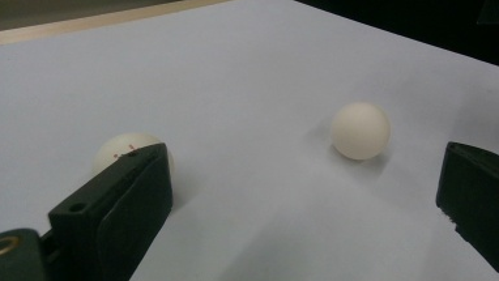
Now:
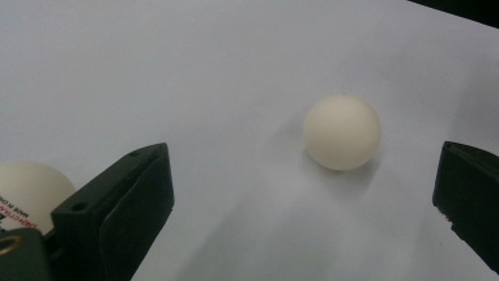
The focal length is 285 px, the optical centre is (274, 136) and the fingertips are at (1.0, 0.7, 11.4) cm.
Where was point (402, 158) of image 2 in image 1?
[408, 155]
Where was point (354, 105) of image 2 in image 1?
[371, 109]
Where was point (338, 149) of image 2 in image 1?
[359, 140]
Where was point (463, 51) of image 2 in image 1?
[459, 79]
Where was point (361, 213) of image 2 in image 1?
[376, 191]
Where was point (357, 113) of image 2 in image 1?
[373, 114]
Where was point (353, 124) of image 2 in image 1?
[370, 122]
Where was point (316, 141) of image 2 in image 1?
[342, 135]
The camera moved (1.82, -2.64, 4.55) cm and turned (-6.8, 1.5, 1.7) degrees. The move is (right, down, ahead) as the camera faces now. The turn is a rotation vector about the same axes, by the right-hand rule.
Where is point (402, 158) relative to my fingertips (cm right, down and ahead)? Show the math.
Same point in image 1: (408, 155)
Lens distortion: small
Corrected for the turn = (408, 155) rotated by (6.8, -1.5, -1.7) degrees = (399, 117)
Shift in y = 117 - 158 = -41 px
Pixels from centre = 117 - 136 = -19 px
Depth = (focal length * move down - pixels from centre * move ahead) / shift = (285 * (-2.64) - (-19) * 4.55) / (-41) = (-752.4 - (-86.45)) / (-41) = -665.95 / (-41) = 16.2 cm
Right of the camera = (x - centre x) * depth / focal length = (402 - 274) * 16.2 / 285 = 7.3 cm
Down from the camera = (y - centre y) * depth / focal length = (158 - 136) * 16.2 / 285 = 1.3 cm
Offset = (right, down, depth) - fingertips = (7.3, 1.3, 16.2) - (1.0, 0.7, 11.4) = (6.3, 0.6, 4.8) cm
If I closed now, would that point be between the fingertips? no
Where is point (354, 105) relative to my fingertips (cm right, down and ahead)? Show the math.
Same point in image 1: (371, 109)
Lens distortion: small
Corrected for the turn = (371, 109) rotated by (6.8, -1.5, -1.7) degrees = (363, 72)
Shift in y = 72 - 105 = -33 px
Pixels from centre = 72 - 136 = -64 px
Depth = (focal length * move down - pixels from centre * move ahead) / shift = (285 * (-2.64) - (-64) * 4.55) / (-33) = (-752.4 - (-291.2)) / (-33) = -461.2 / (-33) = 14.0 cm
Right of the camera = (x - centre x) * depth / focal length = (354 - 274) * 14.0 / 285 = 3.9 cm
Down from the camera = (y - centre y) * depth / focal length = (105 - 136) * 14.0 / 285 = -1.5 cm
Offset = (right, down, depth) - fingertips = (3.9, -1.5, 14.0) - (1.0, 0.7, 11.4) = (2.9, -2.2, 2.6) cm
If I closed now, would that point be between the fingertips? no
